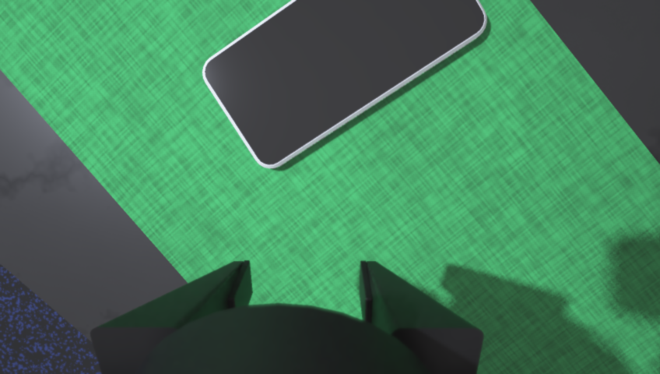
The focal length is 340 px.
1. Camera distance of the phone at x=330, y=65? (in cm) No need to be exact.
19 cm, roughly.
2. Less than 10 cm from the camera: is that where pixel x=303, y=131 is?
No
3. What depth does the camera see pixel x=351, y=119 at? (in cm) No need to be exact.
I'd estimate 19 cm.
4. Straight-line distance, pixel x=303, y=131 to the phone at x=330, y=65? (in cm) No need to be exact.
They're about 4 cm apart.
